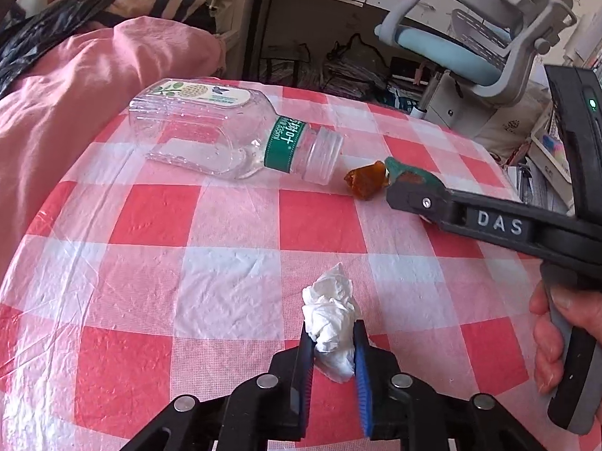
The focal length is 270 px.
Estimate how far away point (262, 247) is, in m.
0.157
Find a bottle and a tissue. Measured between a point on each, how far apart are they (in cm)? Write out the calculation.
Bottle: at (227, 132), depth ~ 14.8 cm
Tissue: at (330, 311), depth ~ 11.3 cm
Offset across the image ~ 12.0 cm
Depth offset = 14.8 - 11.3 = 3.5 cm
Distance = sqrt(offset across the image**2 + depth offset**2) = sqrt(12.0**2 + 3.5**2) = 12.5 cm
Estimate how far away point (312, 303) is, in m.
0.117
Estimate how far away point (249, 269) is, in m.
0.147
